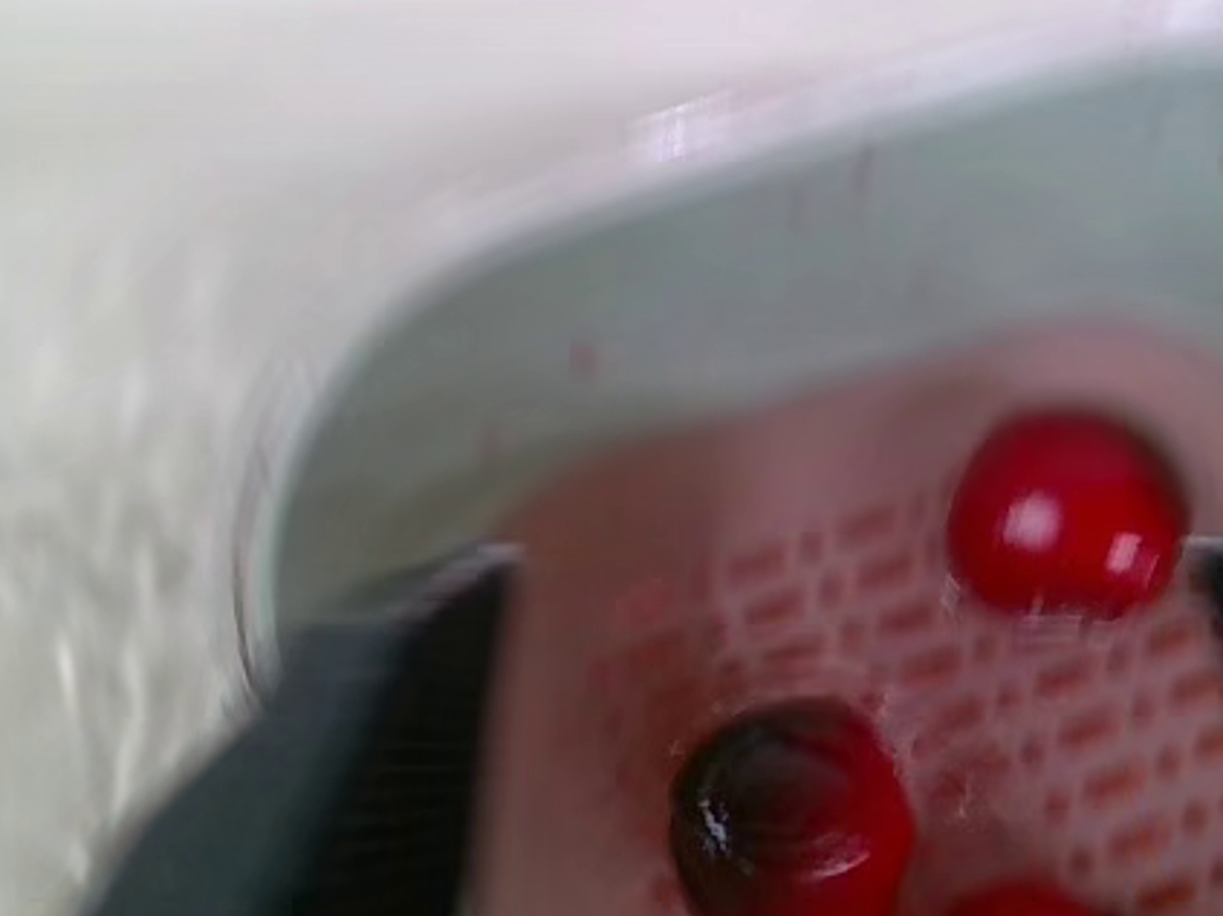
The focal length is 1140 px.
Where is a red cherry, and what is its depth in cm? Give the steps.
Location: (1065, 515)
Edge pixels: (950, 508), (1187, 518)
Size in pixels = √((1187 − 950)² + (518 − 508)²) = 237 px
Physical size ≈ 3.2 cm
Depth = focal length × physical size / size in pixels = 1140 × 3.2 / 237 = 15.4 cm
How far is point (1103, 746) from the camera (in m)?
0.155
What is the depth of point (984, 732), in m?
0.155
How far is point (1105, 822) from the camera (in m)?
0.151
